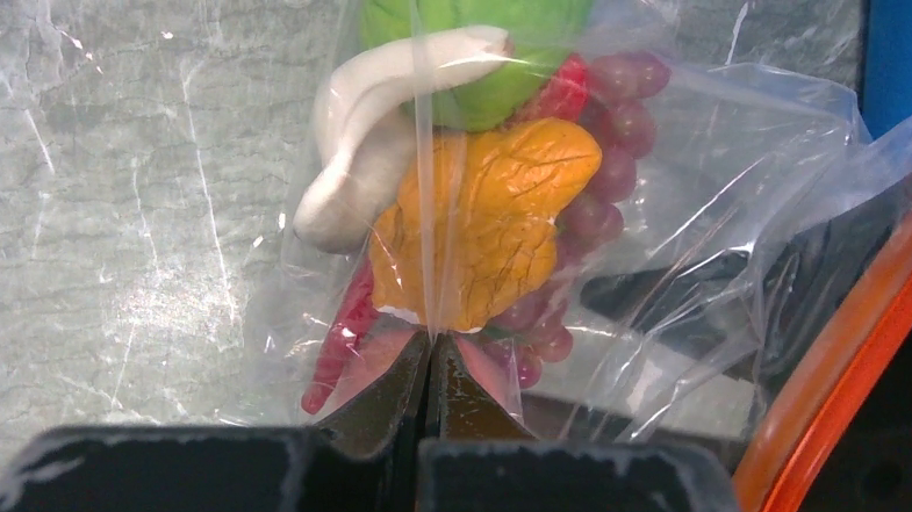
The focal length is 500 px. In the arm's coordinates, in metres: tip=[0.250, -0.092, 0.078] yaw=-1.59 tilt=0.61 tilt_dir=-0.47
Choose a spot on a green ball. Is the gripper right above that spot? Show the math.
Green ball: pixel (476, 102)
Where the gripper would land: (422, 317)
Offset right in the image ≈ 0.020 m
Offset up in the image ≈ 0.066 m
Image right, in the arm's axes = (cos(yaw), sin(yaw)) = (cos(-1.59), sin(-1.59)) = (-0.019, -1.000)
Image up, in the arm's axes = (-sin(yaw), cos(yaw)) = (1.000, -0.019)
Move = offset right × image right + offset up × image up = 0.020 × (-0.019, -1.000) + 0.066 × (1.000, -0.019) = (0.066, -0.021) m
Target = tip + move = (0.250, -0.092) + (0.066, -0.021) = (0.316, -0.113) m
Length of the move = √(0.066² + (-0.021)²) = 0.069 m
Lined up (within 0.02 m)? 0.069 ≥ 0.02, so no
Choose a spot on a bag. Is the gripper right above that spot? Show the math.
Bag: pixel (709, 174)
Where the gripper would land: (422, 317)
Offset right in the image ≈ 0.144 m
Offset up in the image ≈ 0.037 m
Image right, in the arm's axes = (cos(yaw), sin(yaw)) = (cos(-1.59), sin(-1.59)) = (-0.019, -1.000)
Image up, in the arm's axes = (-sin(yaw), cos(yaw)) = (1.000, -0.019)
Move = offset right × image right + offset up × image up = 0.144 × (-0.019, -1.000) + 0.037 × (1.000, -0.019) = (0.034, -0.145) m
Target = tip + move = (0.250, -0.092) + (0.034, -0.145) = (0.284, -0.237) m
Length of the move = √(0.034² + (-0.145)²) = 0.149 m
Lined up (within 0.02 m)? 0.149 ≥ 0.02, so no
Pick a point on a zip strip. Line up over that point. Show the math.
Zip strip: pixel (860, 350)
Where the gripper would land: (422, 317)
Offset right in the image ≈ 0.080 m
Offset up in the image ≈ 0.017 m, ignoring height (the point only appears below the landing spot because of the viewpoint)
Image right, in the arm's axes = (cos(yaw), sin(yaw)) = (cos(-1.59), sin(-1.59)) = (-0.019, -1.000)
Image up, in the arm's axes = (-sin(yaw), cos(yaw)) = (1.000, -0.019)
Move = offset right × image right + offset up × image up = 0.080 × (-0.019, -1.000) + 0.017 × (1.000, -0.019) = (0.015, -0.080) m
Target = tip + move = (0.250, -0.092) + (0.015, -0.080) = (0.265, -0.172) m
Length of the move = √(0.015² + (-0.080)²) = 0.081 m
Lined up before moving (within 0.02 m)? 0.081 ≥ 0.02, so no
